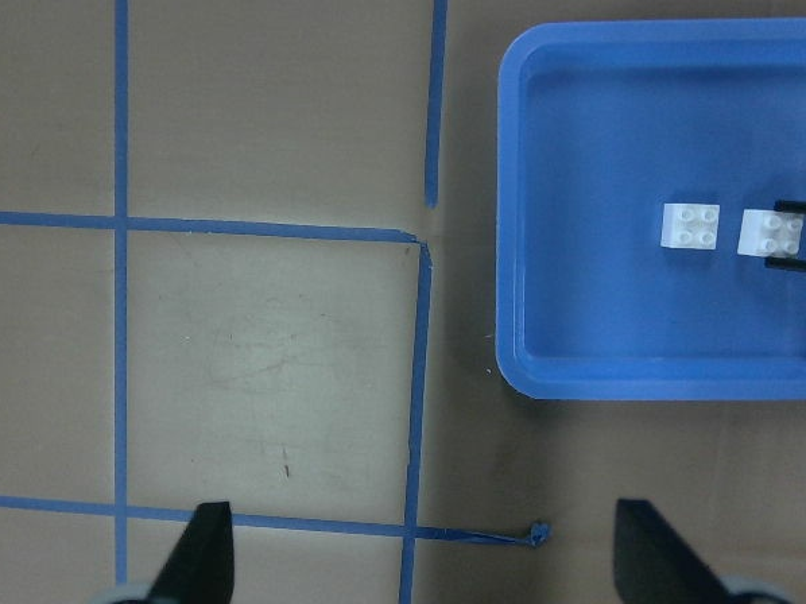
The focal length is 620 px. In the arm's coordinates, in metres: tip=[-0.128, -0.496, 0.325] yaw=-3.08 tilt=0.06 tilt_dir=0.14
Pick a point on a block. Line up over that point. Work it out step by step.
Block: at (690, 225)
Spot straight below the gripper: (418, 309)
Error right in the picture: about 0.196 m
Error up in the picture: about 0.064 m
Picture right, in the arm's axes = (cos(yaw), sin(yaw)) = (cos(-3.08), sin(-3.08)) = (-0.998, -0.062)
Picture up, in the arm's axes = (-sin(yaw), cos(yaw)) = (0.062, -0.998)
Move = error right * picture right + error up * picture up = 0.196 * (-0.998, -0.062) + 0.064 * (0.062, -0.998) = (-0.192, -0.076) m
New position = tip + move = (-0.128, -0.496) + (-0.192, -0.076) = (-0.320, -0.572) m
Length of the move = sqrt((-0.192)^2 + (-0.076)^2) = 0.206 m
Lined up before moving (within 0.02 m)? 0.206 >= 0.02, so no
